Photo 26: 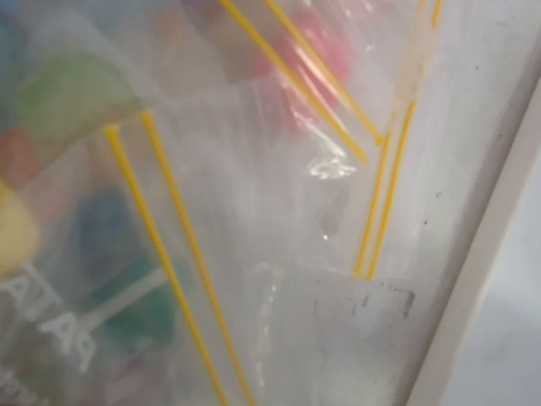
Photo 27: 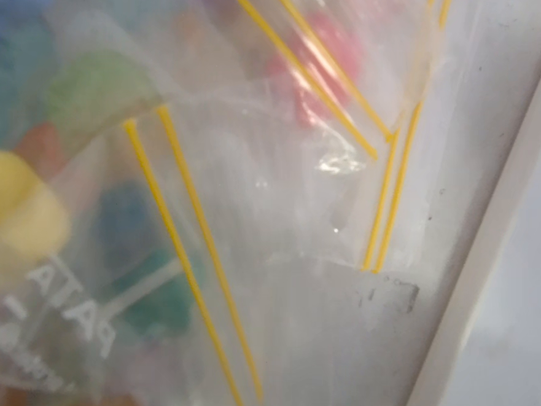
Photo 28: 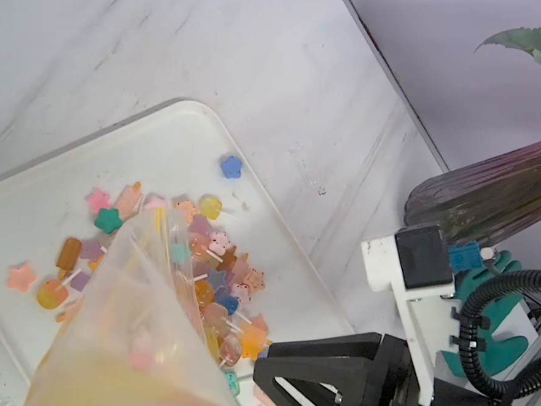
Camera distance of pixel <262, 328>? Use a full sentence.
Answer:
From where the picture was taken, pixel <262, 328> is about 40.9 cm away.
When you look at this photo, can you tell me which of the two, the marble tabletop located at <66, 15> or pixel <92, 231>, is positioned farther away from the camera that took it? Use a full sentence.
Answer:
Out of the marble tabletop located at <66, 15> and pixel <92, 231>, the one further from the camera is the marble tabletop located at <66, 15>.
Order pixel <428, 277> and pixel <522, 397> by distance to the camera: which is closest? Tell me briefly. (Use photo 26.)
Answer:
Depth-wise, of pixel <428, 277> and pixel <522, 397>, the nearer is pixel <428, 277>.
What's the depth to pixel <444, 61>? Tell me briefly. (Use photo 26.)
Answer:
The scene depth at pixel <444, 61> is 12.0 cm.
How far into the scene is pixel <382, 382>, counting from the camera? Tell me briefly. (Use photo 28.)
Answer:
The z-distance from the camera to pixel <382, 382> is 23.9 cm.
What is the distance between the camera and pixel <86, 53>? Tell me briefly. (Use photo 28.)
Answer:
The distance between the lens and pixel <86, 53> is 43.1 cm.
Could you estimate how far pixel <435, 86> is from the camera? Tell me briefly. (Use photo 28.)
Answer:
In camera coordinates, pixel <435, 86> has a depth of 62.5 cm.
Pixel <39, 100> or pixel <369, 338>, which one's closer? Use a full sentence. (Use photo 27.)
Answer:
Measured from the camera, the closer of pixel <369, 338> and pixel <39, 100> is pixel <39, 100>.
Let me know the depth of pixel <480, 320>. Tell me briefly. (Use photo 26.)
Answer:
In camera coordinates, pixel <480, 320> has a depth of 14.5 cm.
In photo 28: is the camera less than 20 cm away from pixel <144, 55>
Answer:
No
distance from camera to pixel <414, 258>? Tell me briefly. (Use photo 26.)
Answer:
The camera sees pixel <414, 258> at a depth of 12.8 cm.
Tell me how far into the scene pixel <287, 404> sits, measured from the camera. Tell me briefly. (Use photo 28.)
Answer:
Pixel <287, 404> appears at a camera distance of 26.0 cm.
